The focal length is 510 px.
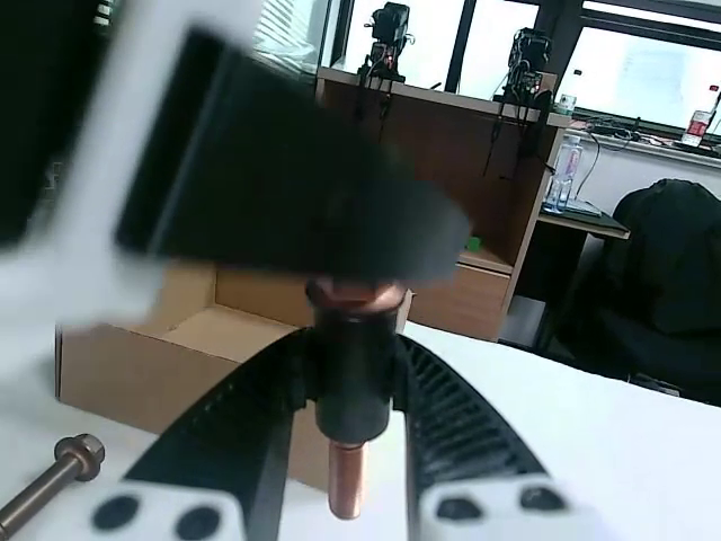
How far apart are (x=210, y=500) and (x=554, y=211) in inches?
61.26

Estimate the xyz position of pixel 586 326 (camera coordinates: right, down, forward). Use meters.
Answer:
(0.773, 0.199, 1.827)

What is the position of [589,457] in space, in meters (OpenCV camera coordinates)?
(0.135, 0.115, 0.316)

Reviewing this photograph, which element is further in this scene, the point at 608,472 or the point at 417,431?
the point at 608,472

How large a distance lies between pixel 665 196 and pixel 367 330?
1.83 metres

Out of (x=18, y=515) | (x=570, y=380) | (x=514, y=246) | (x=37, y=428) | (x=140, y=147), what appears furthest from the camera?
(x=514, y=246)

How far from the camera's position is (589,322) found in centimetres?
179.5

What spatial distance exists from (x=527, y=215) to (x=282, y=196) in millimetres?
1140

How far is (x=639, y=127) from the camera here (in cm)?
196.6

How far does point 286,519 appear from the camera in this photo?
0.22 m

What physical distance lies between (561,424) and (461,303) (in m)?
0.84

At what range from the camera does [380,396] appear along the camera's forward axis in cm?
12.6

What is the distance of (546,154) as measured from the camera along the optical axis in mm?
1080

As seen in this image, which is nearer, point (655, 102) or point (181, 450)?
point (181, 450)

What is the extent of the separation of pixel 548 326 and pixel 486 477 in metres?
1.95

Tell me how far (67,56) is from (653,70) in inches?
89.20

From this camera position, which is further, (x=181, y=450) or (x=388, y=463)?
(x=388, y=463)

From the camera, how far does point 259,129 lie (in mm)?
68

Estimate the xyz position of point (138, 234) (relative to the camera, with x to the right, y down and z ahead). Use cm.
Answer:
(-2.9, -0.5, 6.4)

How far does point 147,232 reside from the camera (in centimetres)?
6.5

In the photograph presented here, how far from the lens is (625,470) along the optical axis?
310mm

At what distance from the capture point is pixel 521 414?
34.7 centimetres

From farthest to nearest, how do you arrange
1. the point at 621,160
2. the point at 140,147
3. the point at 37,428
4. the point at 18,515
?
the point at 621,160 > the point at 37,428 > the point at 18,515 > the point at 140,147
